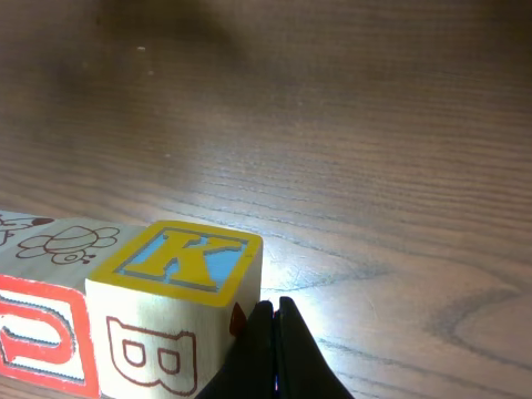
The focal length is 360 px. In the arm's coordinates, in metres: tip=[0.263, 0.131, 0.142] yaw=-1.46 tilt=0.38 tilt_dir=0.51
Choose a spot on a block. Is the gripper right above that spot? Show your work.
Block: pixel (174, 308)
Going straight down, the gripper lands at: (302, 230)
Offset right in the image ≈ -0.016 m
Offset up in the image ≈ 0.014 m, after correcting for the viewing angle (in raw pixels, the point is below the landing spot)
Image right, in the arm's axes = (cos(yaw), sin(yaw)) = (cos(-1.46), sin(-1.46)) = (0.111, -0.994)
Image up, in the arm's axes = (-sin(yaw), cos(yaw)) = (0.994, 0.111)
Move = offset right * image right + offset up * image up = -0.016 * (0.111, -0.994) + 0.014 * (0.994, 0.111) = (0.012, 0.017) m
Goal = tip + move = (0.263, 0.131) + (0.012, 0.017) = (0.275, 0.148) m
Length of the move = sqrt(0.012^2 + 0.017^2) = 0.021 m
Lined up (within 0.02 m)? 0.021 >= 0.02, so no
